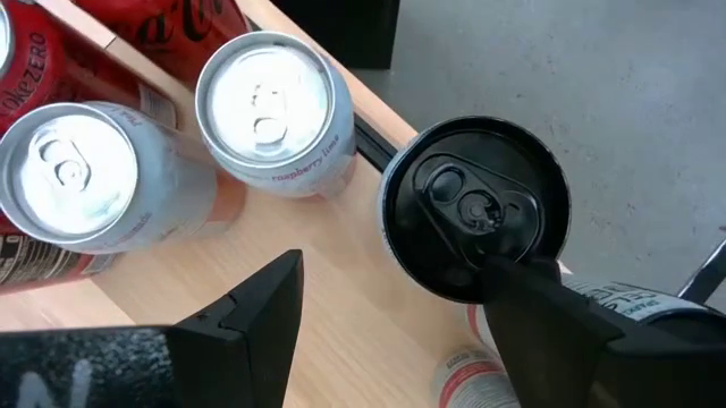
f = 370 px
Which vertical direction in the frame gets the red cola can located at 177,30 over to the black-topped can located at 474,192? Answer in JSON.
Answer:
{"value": "down"}
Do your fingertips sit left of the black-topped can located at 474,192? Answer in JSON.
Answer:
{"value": true}
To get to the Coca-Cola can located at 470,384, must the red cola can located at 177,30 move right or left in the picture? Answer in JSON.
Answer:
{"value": "right"}
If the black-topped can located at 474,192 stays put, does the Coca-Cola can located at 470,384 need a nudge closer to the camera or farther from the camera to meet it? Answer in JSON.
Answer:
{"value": "closer"}
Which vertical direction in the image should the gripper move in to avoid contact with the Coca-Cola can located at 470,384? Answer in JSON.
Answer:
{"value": "up"}
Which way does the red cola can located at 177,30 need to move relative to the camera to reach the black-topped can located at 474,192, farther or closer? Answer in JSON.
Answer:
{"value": "closer"}
